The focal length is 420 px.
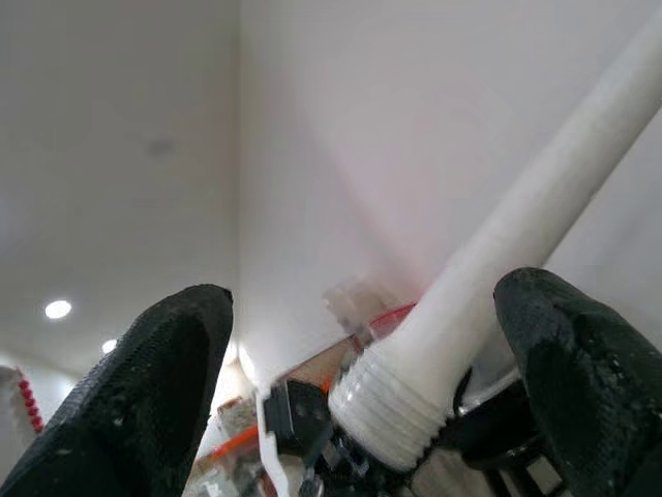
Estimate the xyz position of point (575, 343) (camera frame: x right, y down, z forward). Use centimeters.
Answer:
(4.0, 1.6, 6.9)

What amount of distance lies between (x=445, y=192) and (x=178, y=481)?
0.78 meters

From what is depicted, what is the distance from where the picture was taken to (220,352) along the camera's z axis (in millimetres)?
91

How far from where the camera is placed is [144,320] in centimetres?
7.7

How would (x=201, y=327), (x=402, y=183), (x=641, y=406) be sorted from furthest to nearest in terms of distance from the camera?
(x=402, y=183) → (x=201, y=327) → (x=641, y=406)

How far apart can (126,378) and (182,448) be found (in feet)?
0.06

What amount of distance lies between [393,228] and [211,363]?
2.715 ft

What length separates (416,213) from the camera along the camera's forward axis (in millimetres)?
844

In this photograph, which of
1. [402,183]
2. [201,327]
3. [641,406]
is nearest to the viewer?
[641,406]

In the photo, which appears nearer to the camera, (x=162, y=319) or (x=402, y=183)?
(x=162, y=319)

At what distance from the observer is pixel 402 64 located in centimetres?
80.3

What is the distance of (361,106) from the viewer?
87.3 cm

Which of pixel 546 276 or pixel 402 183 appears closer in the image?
pixel 546 276

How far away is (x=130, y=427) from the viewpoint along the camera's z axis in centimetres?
6.0

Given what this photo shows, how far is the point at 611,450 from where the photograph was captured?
63 mm

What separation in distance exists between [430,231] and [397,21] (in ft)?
1.32

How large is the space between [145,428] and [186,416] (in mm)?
13

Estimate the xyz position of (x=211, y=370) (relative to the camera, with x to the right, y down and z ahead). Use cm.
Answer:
(-2.4, 2.6, 8.6)

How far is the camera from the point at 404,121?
32.29 inches

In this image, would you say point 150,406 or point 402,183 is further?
point 402,183

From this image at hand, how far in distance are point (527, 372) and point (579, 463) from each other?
21mm

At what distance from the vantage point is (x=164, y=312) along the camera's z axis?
77 mm

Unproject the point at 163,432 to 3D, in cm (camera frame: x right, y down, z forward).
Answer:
(-2.7, 3.0, 6.8)
